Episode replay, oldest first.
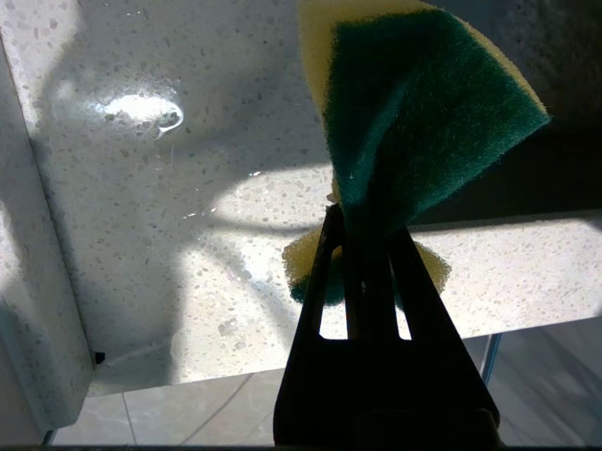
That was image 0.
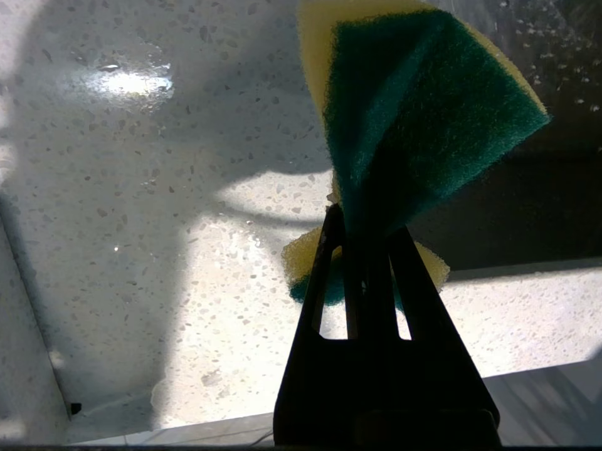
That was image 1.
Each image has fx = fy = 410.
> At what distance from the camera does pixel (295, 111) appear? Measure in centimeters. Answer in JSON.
{"result_cm": 19.1}
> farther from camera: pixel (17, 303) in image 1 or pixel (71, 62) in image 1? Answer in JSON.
{"result": "pixel (17, 303) in image 1"}
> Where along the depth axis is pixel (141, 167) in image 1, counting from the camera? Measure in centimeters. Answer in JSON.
{"result_cm": 19.0}
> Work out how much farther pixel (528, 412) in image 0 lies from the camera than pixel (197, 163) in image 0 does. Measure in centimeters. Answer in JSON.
{"result_cm": 54.9}
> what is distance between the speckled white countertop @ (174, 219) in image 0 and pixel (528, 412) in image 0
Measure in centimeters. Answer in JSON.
{"result_cm": 83.5}
